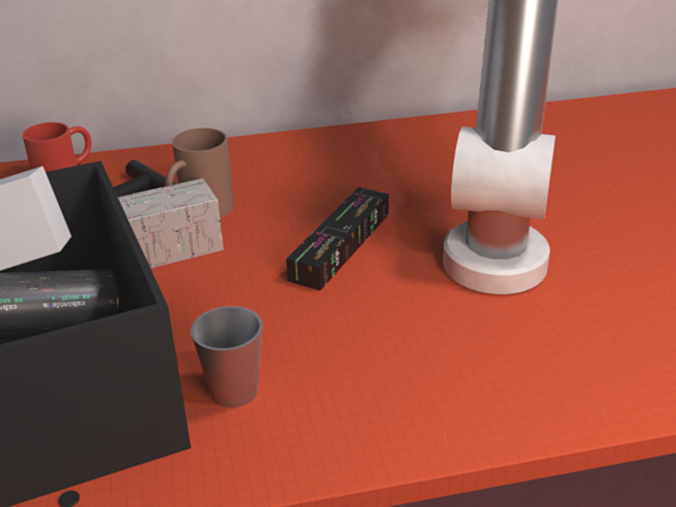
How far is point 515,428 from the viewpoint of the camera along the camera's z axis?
2.740 ft

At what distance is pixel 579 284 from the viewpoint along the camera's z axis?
103.3 cm

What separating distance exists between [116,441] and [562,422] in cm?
42.6

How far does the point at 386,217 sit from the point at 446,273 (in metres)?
0.152

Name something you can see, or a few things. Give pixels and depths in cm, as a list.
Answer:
- mug [54, 148]: 121.7 cm
- box [337, 238]: 106.6 cm

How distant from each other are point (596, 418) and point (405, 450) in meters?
0.195

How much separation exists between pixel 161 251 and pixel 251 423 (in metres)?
0.314

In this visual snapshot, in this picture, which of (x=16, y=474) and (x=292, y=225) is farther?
(x=292, y=225)

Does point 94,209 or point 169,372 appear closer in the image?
point 169,372

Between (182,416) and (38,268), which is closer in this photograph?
(182,416)

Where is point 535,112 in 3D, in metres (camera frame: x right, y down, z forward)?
(0.217, -0.155, 0.945)

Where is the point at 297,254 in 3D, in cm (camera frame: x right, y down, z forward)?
(-4.9, 0.2, 103.8)

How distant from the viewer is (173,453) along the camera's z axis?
0.817m

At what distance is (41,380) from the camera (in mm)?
715

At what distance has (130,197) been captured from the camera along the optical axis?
1.080 meters

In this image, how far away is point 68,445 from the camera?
760 mm

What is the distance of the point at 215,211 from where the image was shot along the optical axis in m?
1.078

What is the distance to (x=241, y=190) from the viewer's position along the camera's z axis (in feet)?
4.086
